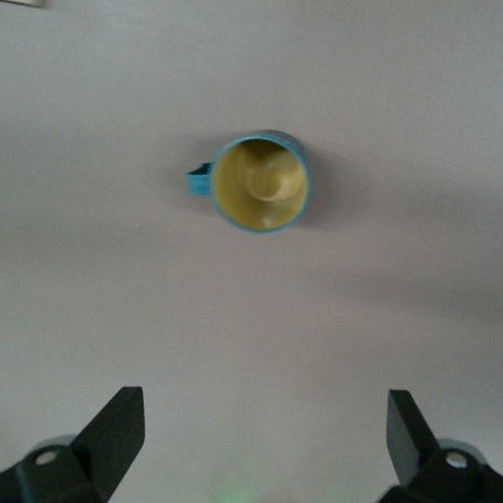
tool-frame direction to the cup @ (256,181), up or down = Up
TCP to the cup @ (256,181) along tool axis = 11 in
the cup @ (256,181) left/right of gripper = Left
